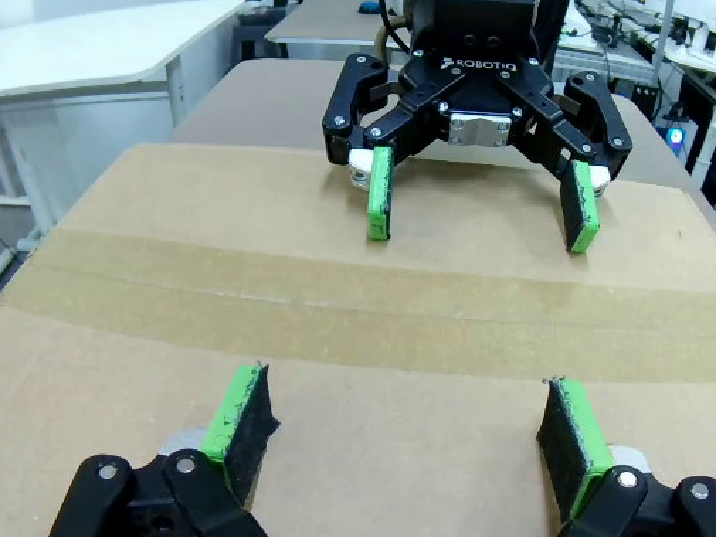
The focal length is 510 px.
[request] Does the cardboard at pixel [353, 296] or the spot at pixel [348, 31] sit farther from the camera?
[reply] The spot at pixel [348, 31] is the farther one.
[request] Does the spot at pixel [81, 408] or the spot at pixel [416, 250] sit farther from the camera?
[reply] The spot at pixel [416, 250] is the farther one.
[request] Does the spot at pixel [540, 532] or the spot at pixel [172, 523] sit farther from the camera?
[reply] The spot at pixel [540, 532] is the farther one.
[request] Does the spot at pixel [530, 353] or the spot at pixel [223, 515] sit farther from the camera?
[reply] The spot at pixel [530, 353] is the farther one.
[request] The cardboard at pixel [353, 296] to the spot at pixel [172, 523], how far? Give it in m.
[reply] That's roughly 0.108 meters.
[request] How far is the spot at pixel [348, 31] to the spot at pixel [540, 532]? Give it in m.
[reply] The distance is about 1.519 meters.
[request] How far apart are the spot at pixel [81, 408] and the spot at pixel [416, 250] in real space, point to point? Give it in m.
[reply] That's roughly 0.138 meters.
